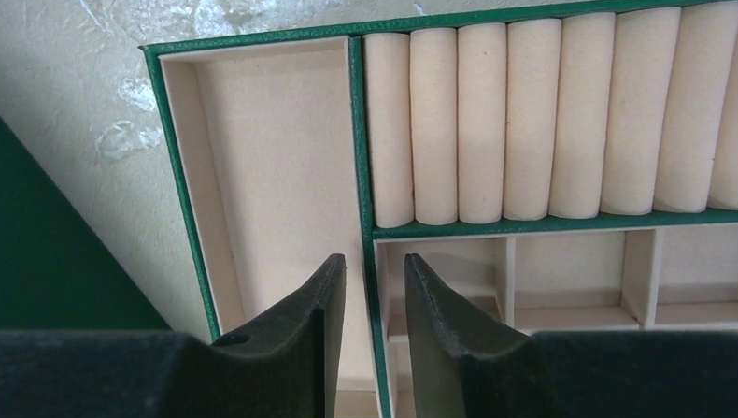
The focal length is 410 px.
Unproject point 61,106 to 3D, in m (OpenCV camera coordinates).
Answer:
(-0.122, -0.041, 0.163)

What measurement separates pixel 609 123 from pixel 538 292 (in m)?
0.072

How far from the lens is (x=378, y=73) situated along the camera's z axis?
12.8 cm

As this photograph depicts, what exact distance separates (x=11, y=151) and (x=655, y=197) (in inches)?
9.53

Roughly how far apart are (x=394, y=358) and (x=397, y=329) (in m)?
0.021

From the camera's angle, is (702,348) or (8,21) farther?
(8,21)

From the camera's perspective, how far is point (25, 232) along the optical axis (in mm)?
153

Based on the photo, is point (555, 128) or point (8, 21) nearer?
point (555, 128)

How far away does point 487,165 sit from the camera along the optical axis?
13.3 centimetres

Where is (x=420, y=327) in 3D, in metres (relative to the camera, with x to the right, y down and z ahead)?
(0.012, 0.028, 0.095)

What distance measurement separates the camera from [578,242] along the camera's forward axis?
157 mm

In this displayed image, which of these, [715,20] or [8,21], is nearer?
[715,20]

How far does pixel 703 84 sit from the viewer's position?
119 millimetres

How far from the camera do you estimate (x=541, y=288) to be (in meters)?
0.164

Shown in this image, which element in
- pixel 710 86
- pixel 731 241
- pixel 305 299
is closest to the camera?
pixel 305 299

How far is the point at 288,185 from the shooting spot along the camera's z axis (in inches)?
6.41

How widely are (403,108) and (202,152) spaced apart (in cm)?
7.8

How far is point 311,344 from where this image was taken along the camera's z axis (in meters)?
0.077

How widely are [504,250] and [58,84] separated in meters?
0.182

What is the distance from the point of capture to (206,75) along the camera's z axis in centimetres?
15.3

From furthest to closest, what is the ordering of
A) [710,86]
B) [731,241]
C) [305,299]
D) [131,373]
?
[731,241] > [710,86] > [305,299] > [131,373]

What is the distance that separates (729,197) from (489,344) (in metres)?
0.116

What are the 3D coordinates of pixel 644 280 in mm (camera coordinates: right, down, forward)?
(102, 26, 146)
